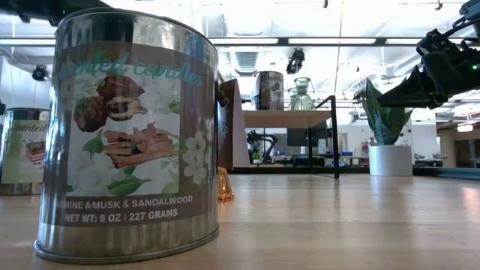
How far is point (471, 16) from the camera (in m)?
0.378
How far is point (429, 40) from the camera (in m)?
0.392
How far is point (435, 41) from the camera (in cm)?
38.7
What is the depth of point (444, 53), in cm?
34.3
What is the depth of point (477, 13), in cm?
36.8
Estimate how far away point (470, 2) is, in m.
0.372
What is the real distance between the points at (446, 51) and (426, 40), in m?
0.037
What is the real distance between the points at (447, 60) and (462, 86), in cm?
7.9
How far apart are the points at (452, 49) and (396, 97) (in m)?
0.105
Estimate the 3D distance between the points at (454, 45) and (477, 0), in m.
0.065
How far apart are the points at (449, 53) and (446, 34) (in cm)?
3.1
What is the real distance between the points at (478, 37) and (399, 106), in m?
0.148
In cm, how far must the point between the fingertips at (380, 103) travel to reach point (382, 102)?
3.1
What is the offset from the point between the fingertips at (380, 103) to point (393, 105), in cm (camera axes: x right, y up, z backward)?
3.1, -0.3, -1.0
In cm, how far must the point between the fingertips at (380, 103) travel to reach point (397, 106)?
3.7
